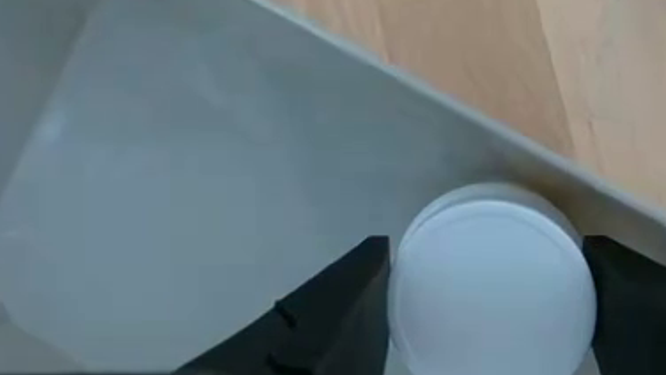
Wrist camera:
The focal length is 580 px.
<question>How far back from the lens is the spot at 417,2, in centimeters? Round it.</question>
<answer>17</answer>
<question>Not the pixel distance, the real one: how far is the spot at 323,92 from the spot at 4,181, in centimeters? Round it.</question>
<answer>11</answer>
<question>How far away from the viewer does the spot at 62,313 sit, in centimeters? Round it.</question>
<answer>21</answer>
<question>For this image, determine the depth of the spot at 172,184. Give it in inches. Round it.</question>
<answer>8</answer>
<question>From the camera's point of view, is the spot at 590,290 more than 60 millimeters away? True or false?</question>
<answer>true</answer>
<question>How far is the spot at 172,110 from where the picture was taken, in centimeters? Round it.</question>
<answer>19</answer>
